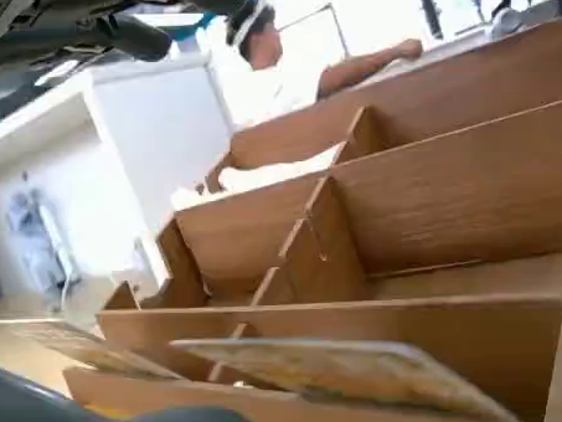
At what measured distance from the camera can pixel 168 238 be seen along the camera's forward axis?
29.7 centimetres

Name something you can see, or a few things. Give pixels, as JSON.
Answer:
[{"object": "card", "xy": [346, 371]}]

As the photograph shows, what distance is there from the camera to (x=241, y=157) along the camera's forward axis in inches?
12.93

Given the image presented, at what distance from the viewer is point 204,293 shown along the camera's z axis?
0.307 metres

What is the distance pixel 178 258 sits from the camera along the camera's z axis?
0.299 metres
